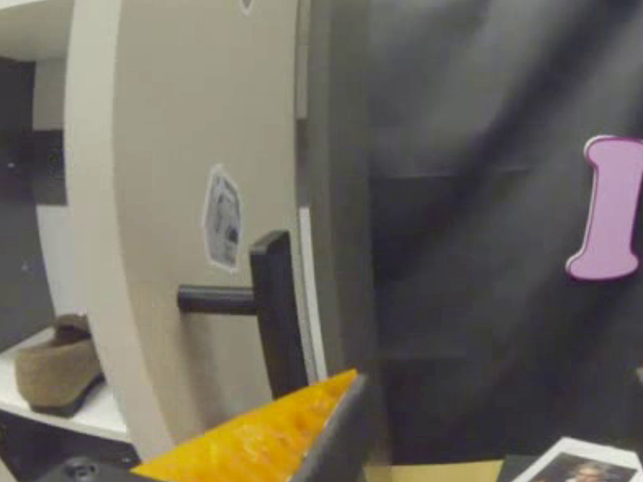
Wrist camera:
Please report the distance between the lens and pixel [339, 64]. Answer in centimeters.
The camera is 38.0cm from pixel [339, 64].
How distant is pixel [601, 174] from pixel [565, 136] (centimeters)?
Close to 10.0cm.
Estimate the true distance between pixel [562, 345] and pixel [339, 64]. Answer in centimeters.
Close to 75.4cm.
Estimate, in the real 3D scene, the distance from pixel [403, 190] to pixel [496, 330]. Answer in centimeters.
I'd say 33.6cm.
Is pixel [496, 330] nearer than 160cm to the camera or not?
yes
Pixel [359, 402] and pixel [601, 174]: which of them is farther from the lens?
Pixel [601, 174].
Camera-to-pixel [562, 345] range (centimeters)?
Roughly 87.2cm.
